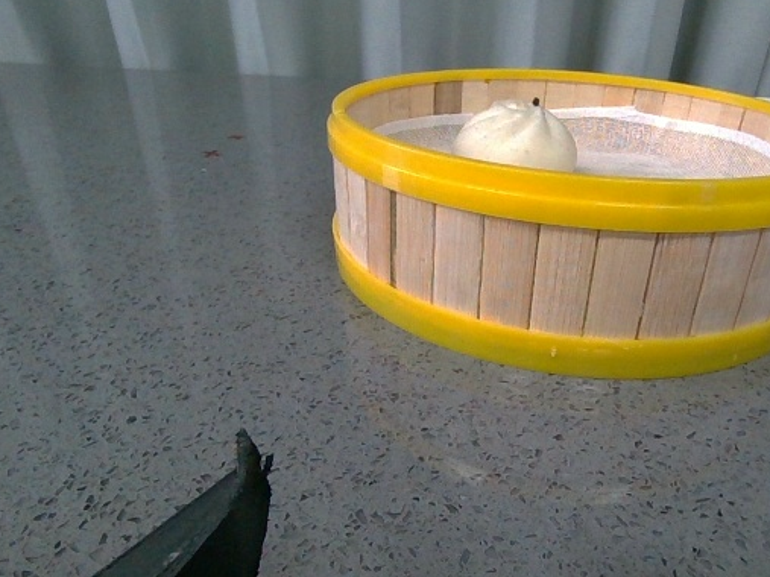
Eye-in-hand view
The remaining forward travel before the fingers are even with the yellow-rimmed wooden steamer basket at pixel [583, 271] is 10.1 cm.
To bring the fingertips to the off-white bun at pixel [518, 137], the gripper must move 1.6 cm right, 2.0 cm up and 19.5 cm forward.
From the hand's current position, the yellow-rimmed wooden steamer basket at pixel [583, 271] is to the right.
